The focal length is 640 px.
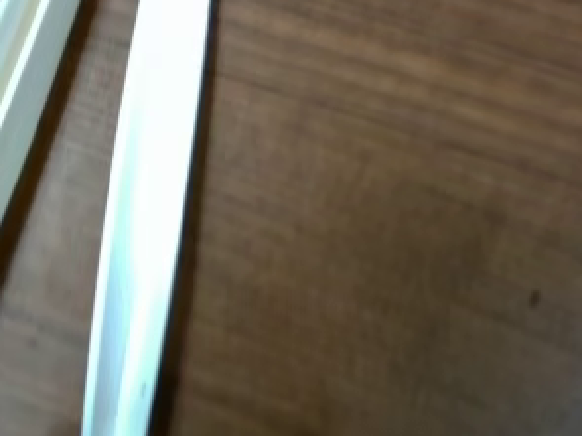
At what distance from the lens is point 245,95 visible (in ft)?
0.324

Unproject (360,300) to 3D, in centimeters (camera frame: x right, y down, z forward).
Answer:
(1.0, 1.3, 9.9)

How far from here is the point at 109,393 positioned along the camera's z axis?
0.093 m

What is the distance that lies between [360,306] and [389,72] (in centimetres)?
3.6

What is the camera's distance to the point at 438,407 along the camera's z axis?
100 millimetres

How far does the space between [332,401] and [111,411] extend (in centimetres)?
3.4

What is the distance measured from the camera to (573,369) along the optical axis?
0.103 meters

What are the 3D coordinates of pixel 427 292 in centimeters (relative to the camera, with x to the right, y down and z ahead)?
(2.0, 1.2, 10.1)

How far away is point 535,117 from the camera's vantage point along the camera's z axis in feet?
0.342

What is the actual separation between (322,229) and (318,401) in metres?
0.026

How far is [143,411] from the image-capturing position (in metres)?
0.093

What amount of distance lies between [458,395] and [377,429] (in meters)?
0.013

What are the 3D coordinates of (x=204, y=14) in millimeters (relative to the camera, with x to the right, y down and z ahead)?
(-13, -30, 97)

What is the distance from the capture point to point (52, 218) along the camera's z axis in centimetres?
9.4

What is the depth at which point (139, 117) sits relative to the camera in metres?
0.095

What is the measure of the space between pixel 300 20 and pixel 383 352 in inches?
2.04

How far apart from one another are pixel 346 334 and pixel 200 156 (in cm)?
3.5

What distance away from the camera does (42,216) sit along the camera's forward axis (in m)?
0.094
